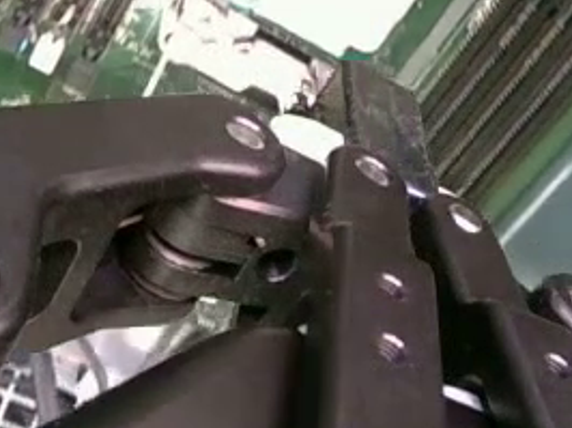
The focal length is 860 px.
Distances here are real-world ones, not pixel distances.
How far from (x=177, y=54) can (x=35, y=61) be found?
0.040 meters

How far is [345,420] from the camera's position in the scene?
0.070 meters

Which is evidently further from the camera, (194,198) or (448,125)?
(448,125)

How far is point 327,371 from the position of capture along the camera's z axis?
0.076 meters

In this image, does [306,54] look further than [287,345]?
Yes

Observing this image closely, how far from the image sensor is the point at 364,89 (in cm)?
15.2

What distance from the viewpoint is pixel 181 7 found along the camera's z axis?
23.5 centimetres

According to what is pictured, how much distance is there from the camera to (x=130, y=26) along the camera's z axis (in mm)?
243

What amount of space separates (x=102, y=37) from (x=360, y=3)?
0.073 metres

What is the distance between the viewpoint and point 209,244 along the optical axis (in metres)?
0.110

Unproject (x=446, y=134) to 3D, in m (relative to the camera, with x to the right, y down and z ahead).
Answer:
(0.048, -0.024, 0.257)

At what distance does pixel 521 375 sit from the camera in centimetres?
9.1

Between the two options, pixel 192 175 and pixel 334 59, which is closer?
pixel 192 175

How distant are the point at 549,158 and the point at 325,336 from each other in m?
0.199

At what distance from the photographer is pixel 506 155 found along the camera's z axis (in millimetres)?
260

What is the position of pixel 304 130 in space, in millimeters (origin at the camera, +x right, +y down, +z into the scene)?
(3, -14, 140)

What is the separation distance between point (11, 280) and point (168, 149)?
0.108 feet

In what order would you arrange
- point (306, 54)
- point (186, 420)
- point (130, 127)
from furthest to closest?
point (306, 54) > point (130, 127) > point (186, 420)

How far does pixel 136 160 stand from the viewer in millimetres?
96

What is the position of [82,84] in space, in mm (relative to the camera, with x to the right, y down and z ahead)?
(-61, -39, 255)

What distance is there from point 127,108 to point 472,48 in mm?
158

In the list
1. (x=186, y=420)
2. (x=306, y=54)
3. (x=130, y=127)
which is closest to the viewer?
(x=186, y=420)
